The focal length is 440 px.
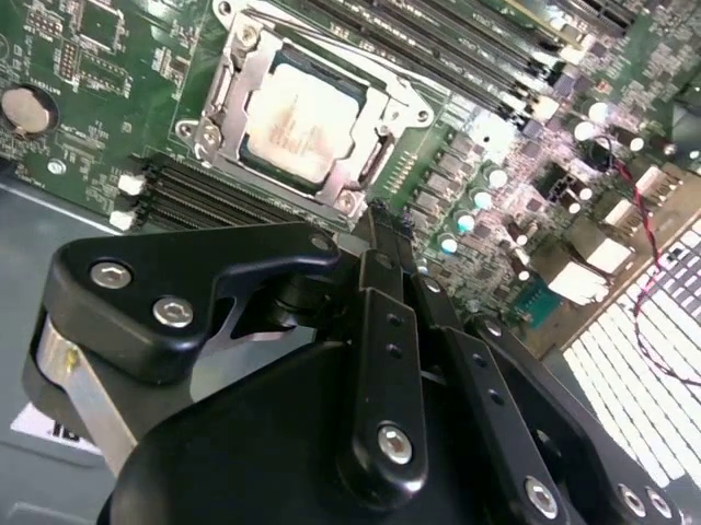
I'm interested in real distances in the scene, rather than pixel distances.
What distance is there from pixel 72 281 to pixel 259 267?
0.118ft

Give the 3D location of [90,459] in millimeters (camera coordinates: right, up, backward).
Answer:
(-81, -63, -135)

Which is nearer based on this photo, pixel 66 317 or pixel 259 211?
pixel 66 317

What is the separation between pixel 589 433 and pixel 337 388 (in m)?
0.055

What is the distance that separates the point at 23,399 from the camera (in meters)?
0.139

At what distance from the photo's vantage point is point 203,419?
61mm

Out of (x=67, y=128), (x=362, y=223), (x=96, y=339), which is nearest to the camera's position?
(x=96, y=339)

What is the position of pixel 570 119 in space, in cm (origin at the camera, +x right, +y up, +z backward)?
(10.0, 6.4, -19.5)

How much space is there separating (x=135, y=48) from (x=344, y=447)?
191mm

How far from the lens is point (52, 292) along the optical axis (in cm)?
6.9

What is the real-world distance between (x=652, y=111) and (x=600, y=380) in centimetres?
12.3

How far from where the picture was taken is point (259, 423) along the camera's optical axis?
64 mm

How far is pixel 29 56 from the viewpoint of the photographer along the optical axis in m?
0.186

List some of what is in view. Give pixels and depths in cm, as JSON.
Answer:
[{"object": "cpu", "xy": [297, 121], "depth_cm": 19.0}]

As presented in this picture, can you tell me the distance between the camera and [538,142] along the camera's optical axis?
20.1 centimetres

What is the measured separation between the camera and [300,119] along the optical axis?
19.0 cm

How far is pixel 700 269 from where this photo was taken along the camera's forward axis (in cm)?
17.0

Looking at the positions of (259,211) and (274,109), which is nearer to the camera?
(274,109)
